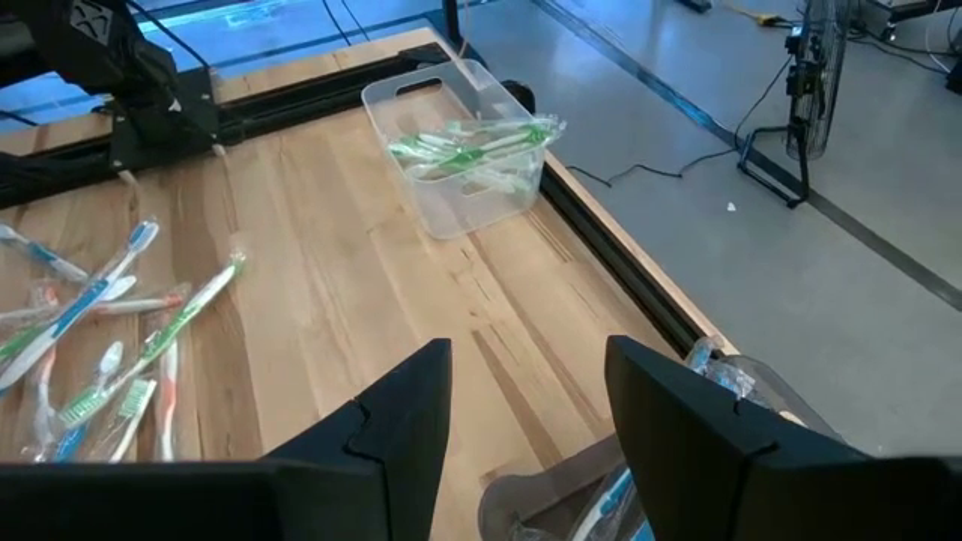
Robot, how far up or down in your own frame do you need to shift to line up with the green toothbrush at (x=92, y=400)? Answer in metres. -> Down 0.168 m
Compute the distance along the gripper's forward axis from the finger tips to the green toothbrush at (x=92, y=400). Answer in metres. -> About 0.215 m
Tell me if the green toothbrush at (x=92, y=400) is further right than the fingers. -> Nope
